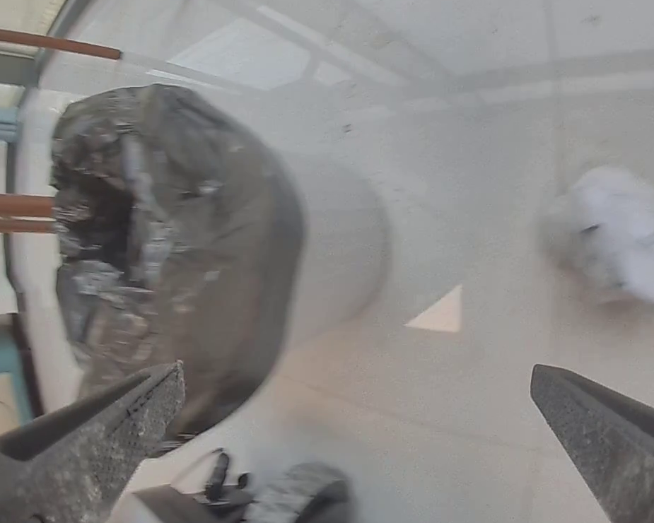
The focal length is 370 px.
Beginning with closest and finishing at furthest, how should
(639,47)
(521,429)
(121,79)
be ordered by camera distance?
(639,47)
(521,429)
(121,79)

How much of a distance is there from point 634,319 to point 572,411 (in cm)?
23.2

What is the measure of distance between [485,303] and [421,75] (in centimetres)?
22.4

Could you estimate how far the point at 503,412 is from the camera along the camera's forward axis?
0.305m

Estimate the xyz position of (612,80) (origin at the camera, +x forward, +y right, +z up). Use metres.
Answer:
(0.208, 0.221, 0.132)

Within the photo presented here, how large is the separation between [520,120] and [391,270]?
18.7 centimetres

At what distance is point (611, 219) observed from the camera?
18.8 cm

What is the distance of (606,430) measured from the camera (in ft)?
0.200

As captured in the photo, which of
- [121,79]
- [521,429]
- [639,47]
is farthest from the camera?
[121,79]

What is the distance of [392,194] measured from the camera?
1.157 feet

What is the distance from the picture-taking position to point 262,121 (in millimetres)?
444

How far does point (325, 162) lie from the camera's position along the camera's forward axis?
1.291ft

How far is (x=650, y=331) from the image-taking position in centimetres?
21.8

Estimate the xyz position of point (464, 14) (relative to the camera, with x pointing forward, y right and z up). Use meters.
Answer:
(0.274, 0.126, 0.226)

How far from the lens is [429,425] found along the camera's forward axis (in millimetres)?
359

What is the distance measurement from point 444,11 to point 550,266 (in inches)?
10.09

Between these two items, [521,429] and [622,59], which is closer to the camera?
[622,59]

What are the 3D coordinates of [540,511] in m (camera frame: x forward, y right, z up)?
(0.287, 0.194, -0.249)

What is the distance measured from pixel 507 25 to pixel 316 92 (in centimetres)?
22.2

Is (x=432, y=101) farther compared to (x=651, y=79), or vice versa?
(x=432, y=101)

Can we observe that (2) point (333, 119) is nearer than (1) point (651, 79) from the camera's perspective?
No

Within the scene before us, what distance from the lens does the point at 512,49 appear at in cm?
25.5

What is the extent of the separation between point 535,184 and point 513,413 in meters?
0.204
